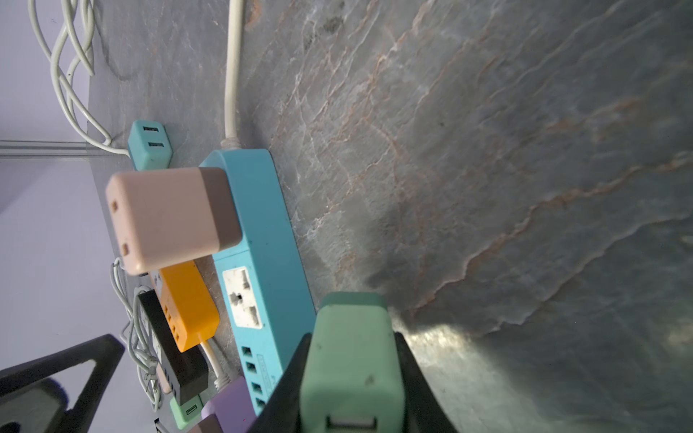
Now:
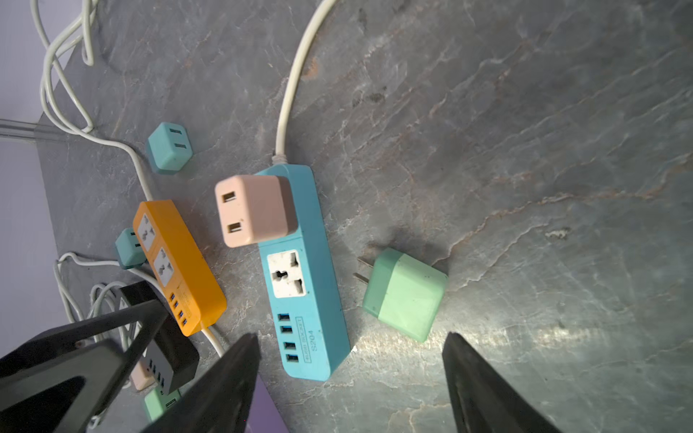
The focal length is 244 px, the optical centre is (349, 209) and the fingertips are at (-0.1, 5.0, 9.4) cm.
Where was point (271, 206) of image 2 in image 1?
[183, 213]
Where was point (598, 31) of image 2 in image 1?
out of view
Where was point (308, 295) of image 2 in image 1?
[264, 329]
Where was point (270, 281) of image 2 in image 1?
[229, 304]
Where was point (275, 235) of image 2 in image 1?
[196, 253]
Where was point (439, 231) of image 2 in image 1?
[445, 234]
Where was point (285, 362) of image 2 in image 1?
[256, 406]
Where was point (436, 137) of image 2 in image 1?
[428, 67]
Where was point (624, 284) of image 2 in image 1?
out of view
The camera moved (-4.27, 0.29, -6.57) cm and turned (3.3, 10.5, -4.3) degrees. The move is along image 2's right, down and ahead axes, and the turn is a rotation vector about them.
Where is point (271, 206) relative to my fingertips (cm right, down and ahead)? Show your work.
In image 1: (183, 213)
Lens distortion: small
Without the rotation = (183, 213) rotated by (-3.3, -10.5, 4.3) degrees = (107, 213)
Shift in x = 107 - 271 = -164 px
Pixels from centre = 107 - 349 = -242 px
Depth = (focal length * move right - pixels from centre * move ahead) / shift = (244 * (-4.27) - (-242) * (-6.57)) / (-164) = (-1041.88 - 1589.94) / (-164) = -2631.82 / (-164) = 16.0 cm
Right of the camera = (x - centre x) * depth / focal length = (271 - 349) * 16.0 / 244 = -5.1 cm
Down from the camera = (y - centre y) * depth / focal length = (206 - 209) * 16.0 / 244 = -0.2 cm
From the fingertips = (right, down, depth) - fingertips = (-5.1, -0.2, 16.0) - (-0.1, 5.0, 9.4) = (-5.0, -5.2, 6.6) cm
Would closing now pinch that exact spot? no
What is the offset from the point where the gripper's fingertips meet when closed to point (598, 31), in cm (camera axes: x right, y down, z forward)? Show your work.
In image 1: out of view, so can't triangulate
Depth: about 12.3 cm
Right of the camera: about 12.6 cm
Down from the camera: about -8.4 cm
From the fingertips = (right, down, depth) - fingertips = (12.6, -8.4, 12.3) - (-0.1, 5.0, 9.4) = (12.7, -13.4, 2.9) cm
Would closing now pinch that exact spot? no
